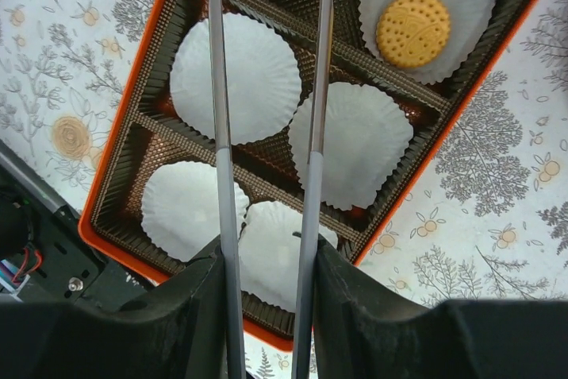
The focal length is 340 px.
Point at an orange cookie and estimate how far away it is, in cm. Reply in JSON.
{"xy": [414, 24], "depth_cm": 22.9}
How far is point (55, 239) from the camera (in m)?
0.332
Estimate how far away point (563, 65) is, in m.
0.237
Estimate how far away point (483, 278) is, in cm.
28.6
